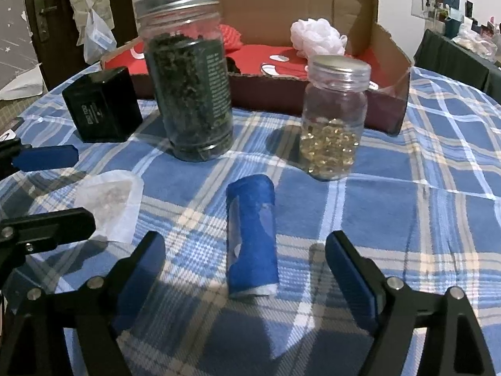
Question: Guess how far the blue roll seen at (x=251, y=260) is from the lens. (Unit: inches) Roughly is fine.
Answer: 4 in.

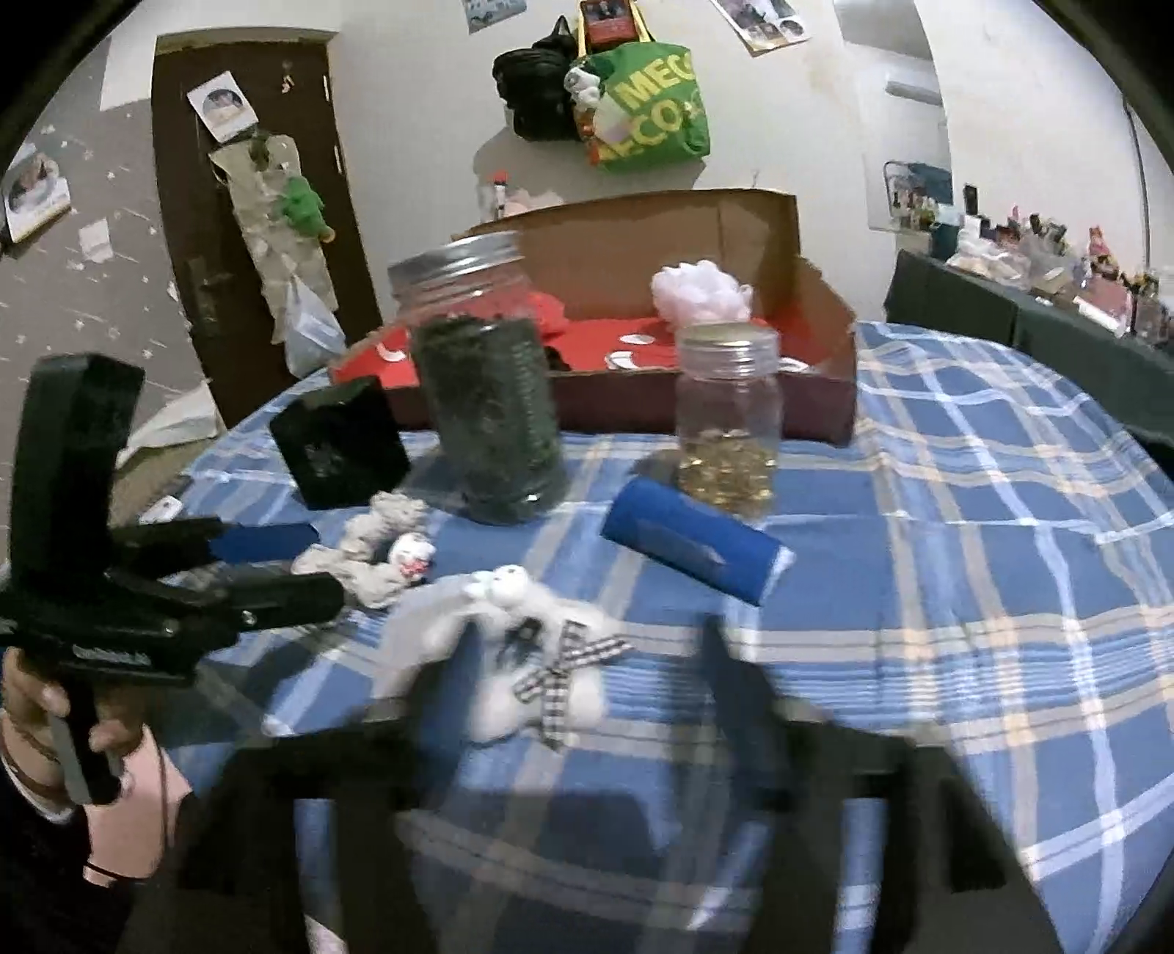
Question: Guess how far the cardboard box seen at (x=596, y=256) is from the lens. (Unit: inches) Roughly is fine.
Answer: 17 in.

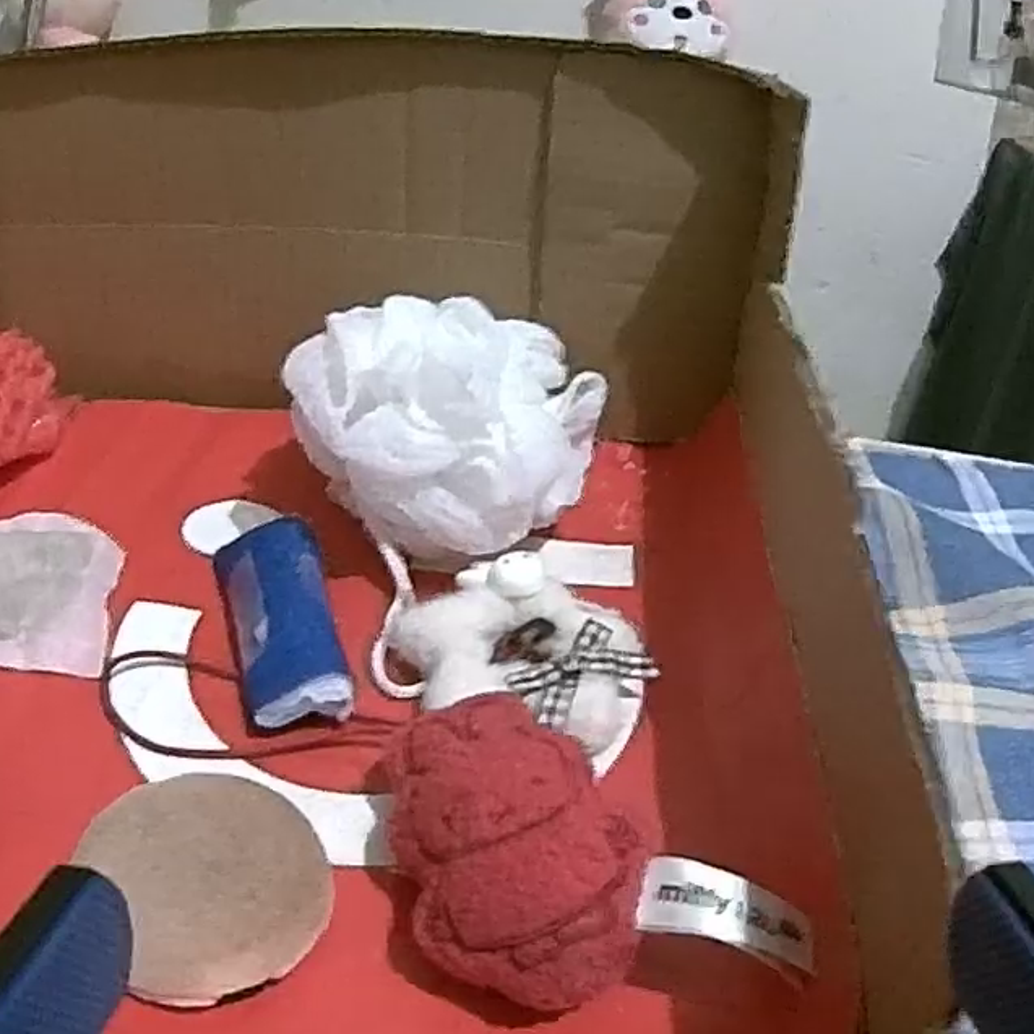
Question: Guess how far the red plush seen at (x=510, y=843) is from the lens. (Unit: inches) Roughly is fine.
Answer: 7 in.

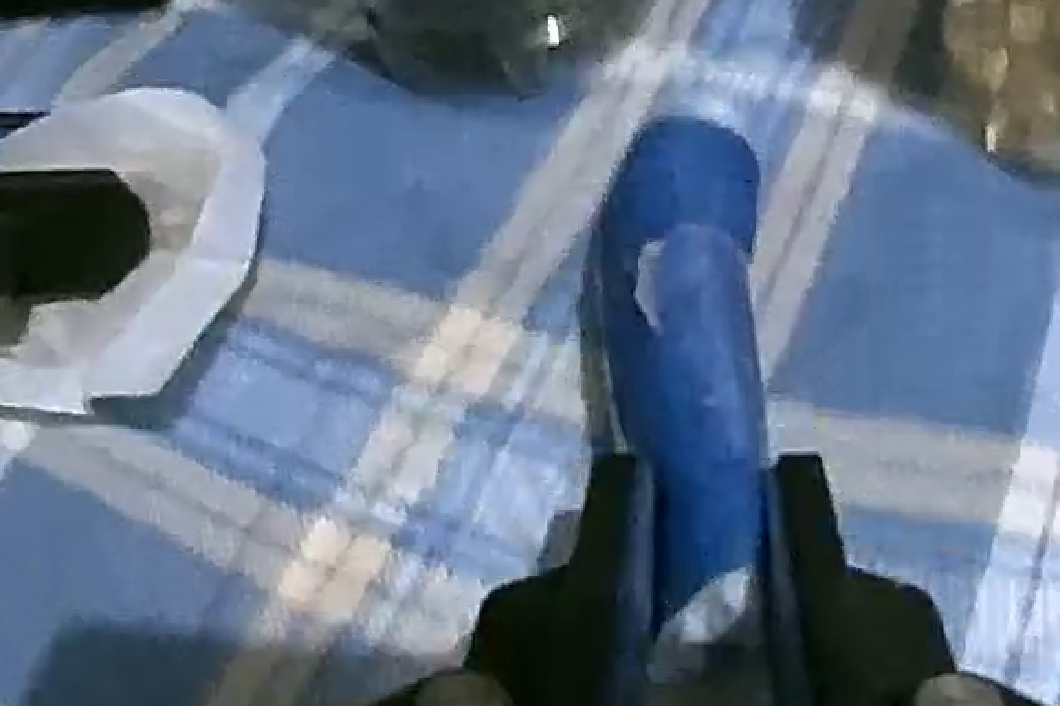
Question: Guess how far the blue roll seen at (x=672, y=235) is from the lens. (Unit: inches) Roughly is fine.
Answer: 6 in.

